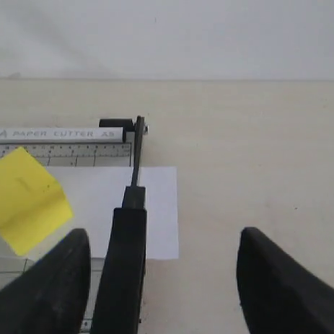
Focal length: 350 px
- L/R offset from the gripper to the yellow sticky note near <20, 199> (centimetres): 12.1 to the left
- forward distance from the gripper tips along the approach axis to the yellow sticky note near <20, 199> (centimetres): 17.2
